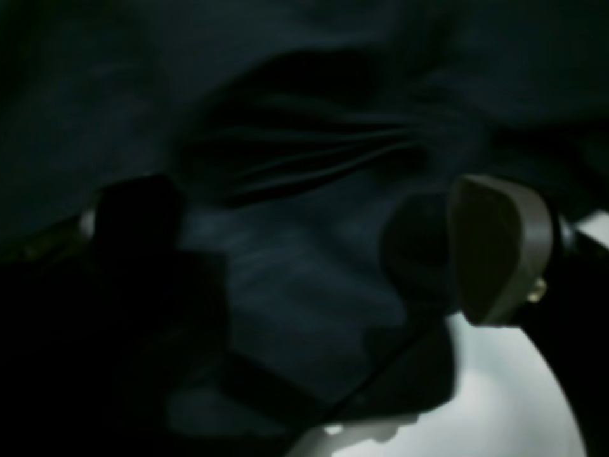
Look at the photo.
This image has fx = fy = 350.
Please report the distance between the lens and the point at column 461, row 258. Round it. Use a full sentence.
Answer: The distance between the lens and the point at column 461, row 258 is 8 cm.
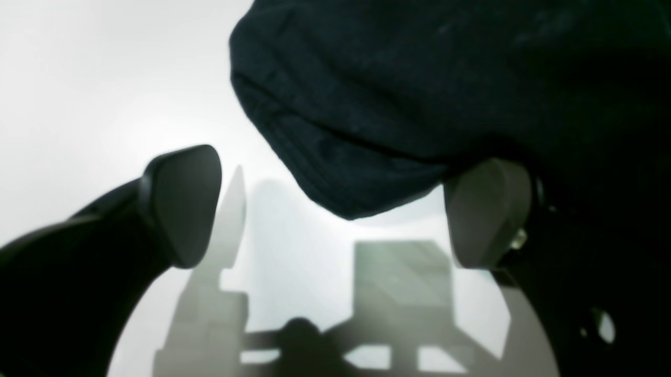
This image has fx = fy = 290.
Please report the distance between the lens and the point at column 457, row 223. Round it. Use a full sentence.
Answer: The distance between the lens and the point at column 457, row 223 is 8 cm.
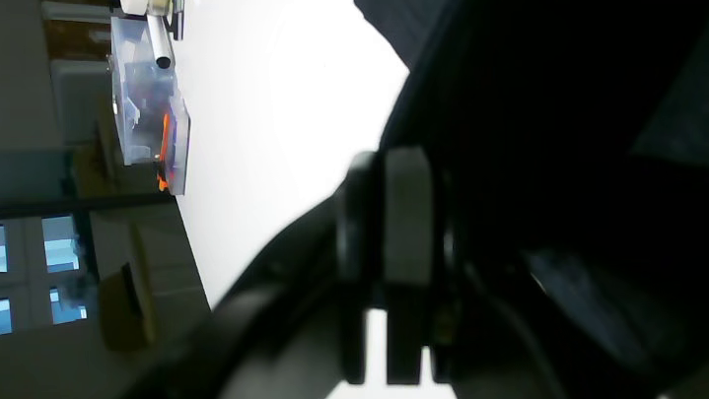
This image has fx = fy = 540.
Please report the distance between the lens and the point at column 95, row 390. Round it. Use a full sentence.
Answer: The distance between the lens and the point at column 95, row 390 is 217 cm.
